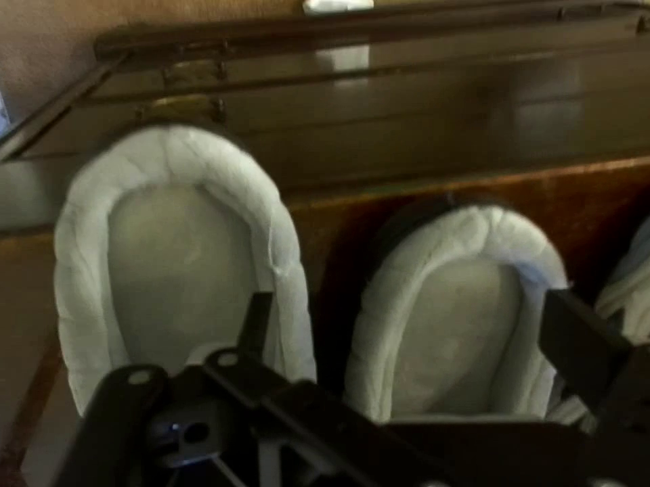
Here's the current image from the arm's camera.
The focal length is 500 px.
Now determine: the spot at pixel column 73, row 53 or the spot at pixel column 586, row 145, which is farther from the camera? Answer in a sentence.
Seen from the camera, of the spot at pixel column 73, row 53 and the spot at pixel column 586, row 145 the further one is the spot at pixel column 73, row 53.
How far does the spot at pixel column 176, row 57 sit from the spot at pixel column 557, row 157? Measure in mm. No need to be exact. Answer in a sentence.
The 3D distance between the spot at pixel column 557, row 157 and the spot at pixel column 176, row 57 comes to 547 mm.
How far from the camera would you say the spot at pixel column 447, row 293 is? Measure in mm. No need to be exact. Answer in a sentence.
Seen from the camera, the spot at pixel column 447, row 293 lies at a depth of 215 mm.
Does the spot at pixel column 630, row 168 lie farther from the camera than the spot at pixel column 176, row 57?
No
